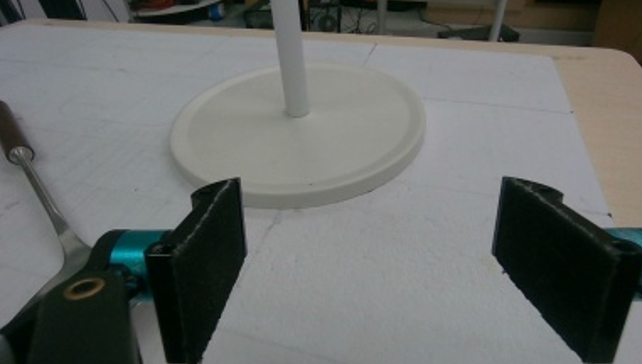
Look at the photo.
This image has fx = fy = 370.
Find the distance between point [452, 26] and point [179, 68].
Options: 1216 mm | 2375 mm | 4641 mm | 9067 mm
2375 mm
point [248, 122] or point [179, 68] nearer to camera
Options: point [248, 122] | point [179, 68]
point [248, 122]
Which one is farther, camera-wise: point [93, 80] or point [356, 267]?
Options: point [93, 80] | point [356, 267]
point [93, 80]
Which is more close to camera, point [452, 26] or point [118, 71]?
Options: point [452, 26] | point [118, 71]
point [118, 71]
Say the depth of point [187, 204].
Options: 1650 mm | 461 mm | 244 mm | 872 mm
244 mm
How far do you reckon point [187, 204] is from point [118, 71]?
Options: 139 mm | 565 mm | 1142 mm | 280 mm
280 mm
